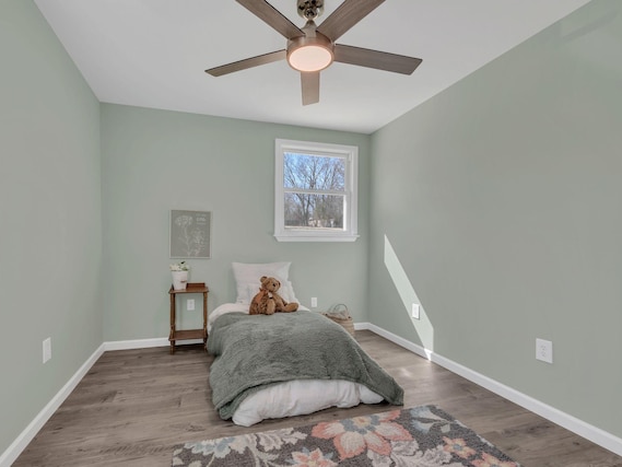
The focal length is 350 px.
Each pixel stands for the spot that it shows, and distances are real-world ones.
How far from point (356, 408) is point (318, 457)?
2.04 ft

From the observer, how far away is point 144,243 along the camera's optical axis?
3720 mm

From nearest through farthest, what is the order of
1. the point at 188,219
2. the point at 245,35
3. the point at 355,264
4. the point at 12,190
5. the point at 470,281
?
the point at 12,190, the point at 245,35, the point at 470,281, the point at 188,219, the point at 355,264

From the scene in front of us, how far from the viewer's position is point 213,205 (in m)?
3.94

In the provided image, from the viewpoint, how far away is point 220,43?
8.13 ft

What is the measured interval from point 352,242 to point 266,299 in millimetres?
1650

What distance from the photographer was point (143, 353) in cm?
352

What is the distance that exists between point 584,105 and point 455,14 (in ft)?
3.09

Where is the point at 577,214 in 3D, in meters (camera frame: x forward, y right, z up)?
(2.14, 1.62, 0.11)

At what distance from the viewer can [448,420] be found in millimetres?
2233

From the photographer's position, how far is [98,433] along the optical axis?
2.08 meters

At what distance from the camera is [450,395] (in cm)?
263

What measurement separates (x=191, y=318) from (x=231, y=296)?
18.7 inches

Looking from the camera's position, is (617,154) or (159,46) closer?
(617,154)

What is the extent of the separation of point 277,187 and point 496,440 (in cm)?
312

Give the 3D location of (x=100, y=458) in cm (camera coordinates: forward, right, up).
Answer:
(185, -111, -119)

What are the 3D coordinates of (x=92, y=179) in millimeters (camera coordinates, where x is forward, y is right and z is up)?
(3287, -2050, 501)

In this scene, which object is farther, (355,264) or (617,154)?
(355,264)

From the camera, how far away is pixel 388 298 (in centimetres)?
414

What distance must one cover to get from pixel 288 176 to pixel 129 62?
202 centimetres

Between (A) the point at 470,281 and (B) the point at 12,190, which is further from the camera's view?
(A) the point at 470,281

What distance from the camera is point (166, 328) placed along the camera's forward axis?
3787 millimetres

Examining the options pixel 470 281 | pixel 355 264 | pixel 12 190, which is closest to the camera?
pixel 12 190
